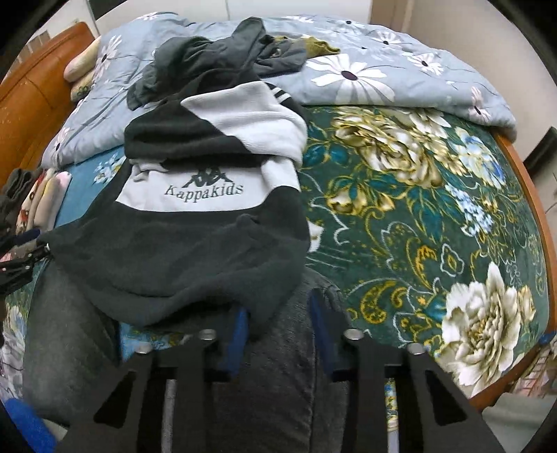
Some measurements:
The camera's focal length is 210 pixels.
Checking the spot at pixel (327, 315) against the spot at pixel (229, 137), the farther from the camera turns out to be the spot at pixel (229, 137).
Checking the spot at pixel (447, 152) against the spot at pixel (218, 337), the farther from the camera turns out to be the spot at pixel (447, 152).
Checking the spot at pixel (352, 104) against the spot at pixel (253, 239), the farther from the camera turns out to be the spot at pixel (352, 104).
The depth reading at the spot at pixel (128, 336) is 23.9cm.
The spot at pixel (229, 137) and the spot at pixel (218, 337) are 28.2cm apart.
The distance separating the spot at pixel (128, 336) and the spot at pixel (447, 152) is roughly 68.2cm.
